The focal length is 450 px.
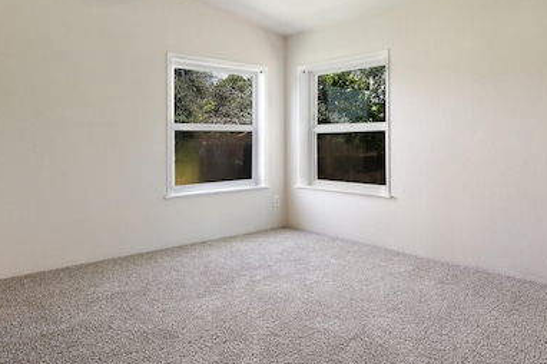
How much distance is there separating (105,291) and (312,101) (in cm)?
280

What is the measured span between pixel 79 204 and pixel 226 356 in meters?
2.11

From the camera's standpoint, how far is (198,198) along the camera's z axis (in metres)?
4.36

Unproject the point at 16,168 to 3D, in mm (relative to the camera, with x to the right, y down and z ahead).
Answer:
(-1884, -113, 3364)

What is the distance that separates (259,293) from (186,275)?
664 millimetres

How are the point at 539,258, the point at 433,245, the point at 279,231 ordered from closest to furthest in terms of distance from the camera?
the point at 539,258 < the point at 433,245 < the point at 279,231

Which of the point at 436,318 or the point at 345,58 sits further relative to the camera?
the point at 345,58

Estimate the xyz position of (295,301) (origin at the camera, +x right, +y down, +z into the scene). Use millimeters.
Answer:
(143, 732, 2865)

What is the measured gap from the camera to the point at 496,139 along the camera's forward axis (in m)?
3.24

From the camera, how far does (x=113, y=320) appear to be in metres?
2.63

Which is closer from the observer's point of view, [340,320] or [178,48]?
[340,320]

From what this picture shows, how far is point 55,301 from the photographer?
293 cm

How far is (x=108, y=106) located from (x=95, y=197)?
75 centimetres

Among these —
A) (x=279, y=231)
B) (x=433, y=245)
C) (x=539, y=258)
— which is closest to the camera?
(x=539, y=258)

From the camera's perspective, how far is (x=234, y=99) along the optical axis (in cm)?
465

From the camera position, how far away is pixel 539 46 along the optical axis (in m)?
2.94

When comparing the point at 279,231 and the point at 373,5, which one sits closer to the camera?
the point at 373,5

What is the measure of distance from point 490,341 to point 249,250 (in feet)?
7.36

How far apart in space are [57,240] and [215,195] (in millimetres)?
1437

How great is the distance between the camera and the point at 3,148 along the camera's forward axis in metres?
3.29

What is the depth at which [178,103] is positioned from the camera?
14.0ft

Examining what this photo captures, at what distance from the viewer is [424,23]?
359 cm

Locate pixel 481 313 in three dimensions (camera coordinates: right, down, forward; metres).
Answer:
(1.21, 0.75, 2.62)
